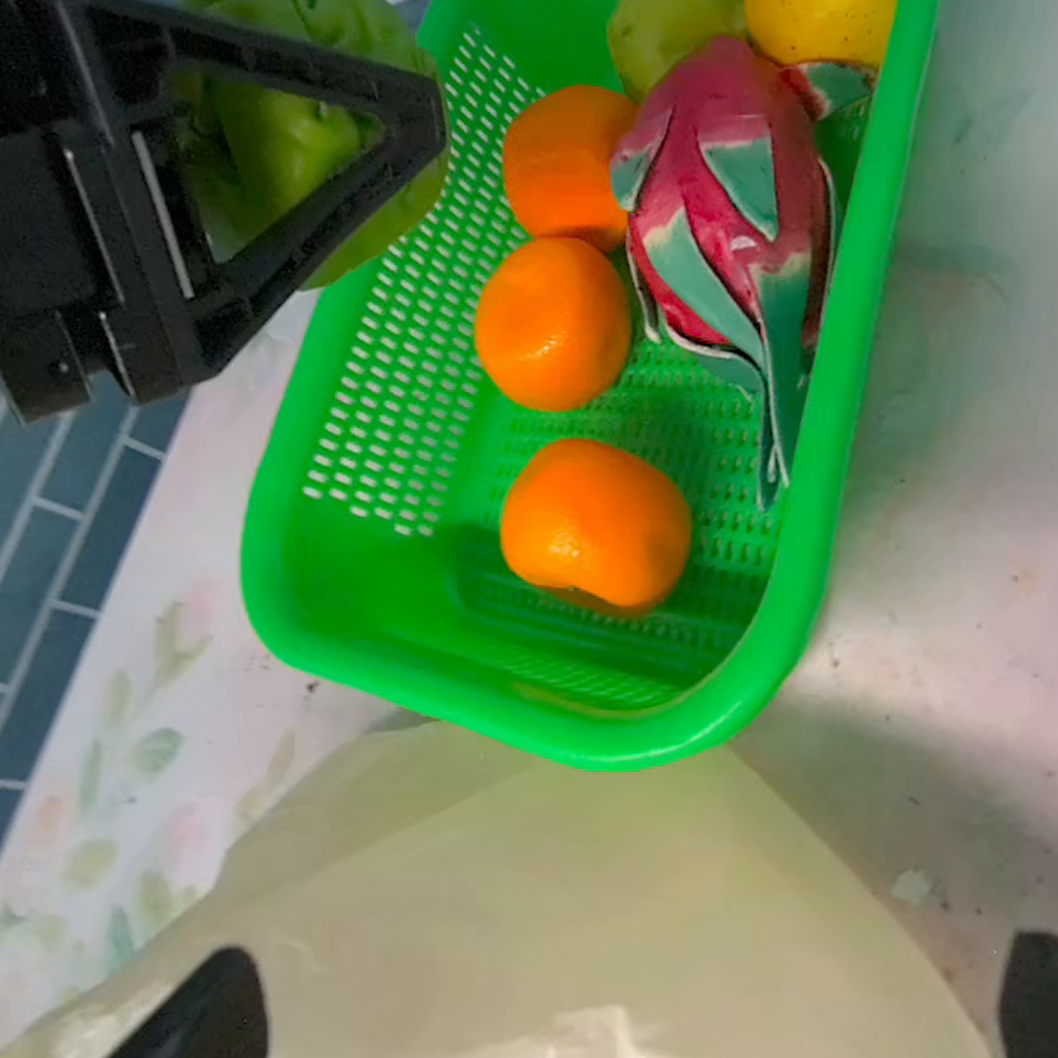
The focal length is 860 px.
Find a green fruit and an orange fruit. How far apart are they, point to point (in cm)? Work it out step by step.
Green fruit: at (680, 4), depth ≈ 38.8 cm
Orange fruit: at (595, 525), depth ≈ 32.1 cm
Offset across the image ≈ 22.1 cm
Depth offset = 38.8 - 32.1 = 6.7 cm
Total distance = √(offset across the image² + depth offset²) = √(22.1² + 6.7²) = 23.1 cm
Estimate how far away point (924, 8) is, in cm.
27.1
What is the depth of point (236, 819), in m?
0.470
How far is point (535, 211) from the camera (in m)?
0.411
